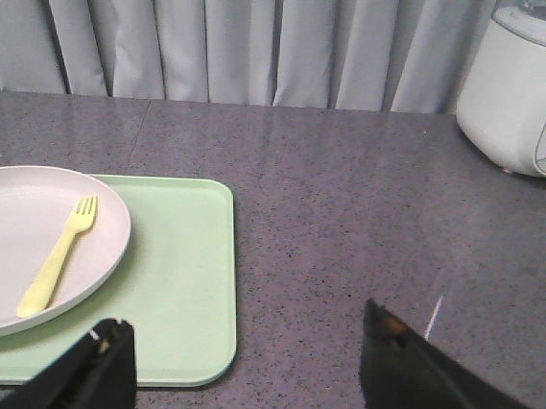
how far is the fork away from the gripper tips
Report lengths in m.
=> 0.320
